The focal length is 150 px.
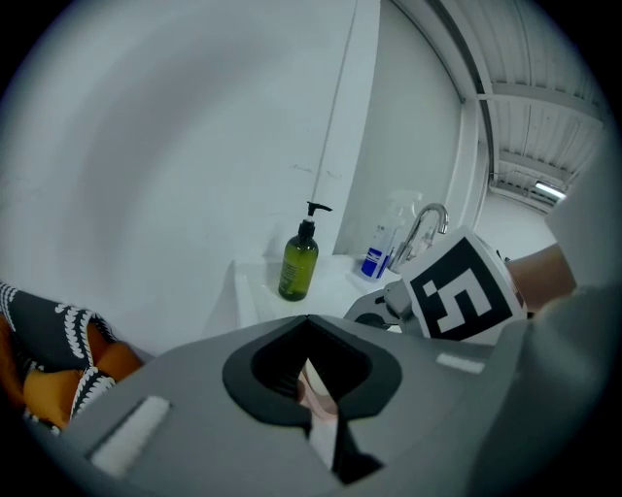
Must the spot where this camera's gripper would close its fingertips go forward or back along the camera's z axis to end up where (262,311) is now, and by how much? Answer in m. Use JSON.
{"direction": "forward", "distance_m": 0.114}

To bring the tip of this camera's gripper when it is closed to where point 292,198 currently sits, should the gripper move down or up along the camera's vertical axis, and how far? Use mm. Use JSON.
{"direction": "up", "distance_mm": 148}

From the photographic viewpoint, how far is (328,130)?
9.86 inches

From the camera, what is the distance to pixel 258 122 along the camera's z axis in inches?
7.73

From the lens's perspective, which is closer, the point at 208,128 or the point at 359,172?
the point at 208,128

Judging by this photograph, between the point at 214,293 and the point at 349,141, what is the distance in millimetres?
451

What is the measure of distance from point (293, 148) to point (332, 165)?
9.1 centimetres

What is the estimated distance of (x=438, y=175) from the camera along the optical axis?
2.648 ft

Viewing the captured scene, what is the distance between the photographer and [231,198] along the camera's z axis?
231mm

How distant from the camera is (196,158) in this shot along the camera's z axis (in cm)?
17.9

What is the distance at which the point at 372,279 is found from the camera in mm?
368

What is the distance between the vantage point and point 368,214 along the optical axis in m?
0.640

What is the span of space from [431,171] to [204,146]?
1.196 meters

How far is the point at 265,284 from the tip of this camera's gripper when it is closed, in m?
0.196

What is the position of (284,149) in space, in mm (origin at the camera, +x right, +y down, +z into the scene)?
(-45, -175, 235)

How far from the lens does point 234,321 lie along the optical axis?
0.335 meters

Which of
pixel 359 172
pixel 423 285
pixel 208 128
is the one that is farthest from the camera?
pixel 359 172

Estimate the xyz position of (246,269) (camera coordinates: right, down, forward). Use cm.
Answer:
(-12.0, 4.5, 26.6)

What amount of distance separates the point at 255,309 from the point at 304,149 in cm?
29.4

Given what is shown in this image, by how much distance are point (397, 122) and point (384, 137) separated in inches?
5.44

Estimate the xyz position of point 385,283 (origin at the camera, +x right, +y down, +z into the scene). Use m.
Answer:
(0.219, 0.109, 0.385)

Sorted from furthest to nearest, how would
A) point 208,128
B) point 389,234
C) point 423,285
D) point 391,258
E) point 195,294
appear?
point 391,258, point 389,234, point 195,294, point 208,128, point 423,285

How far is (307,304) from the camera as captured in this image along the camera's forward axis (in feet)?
0.904

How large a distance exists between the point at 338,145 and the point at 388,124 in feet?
1.587

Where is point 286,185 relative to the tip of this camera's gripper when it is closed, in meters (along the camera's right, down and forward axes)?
(-0.051, -0.168, 0.154)

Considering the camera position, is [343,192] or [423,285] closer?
[423,285]

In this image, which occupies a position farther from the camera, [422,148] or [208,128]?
[422,148]
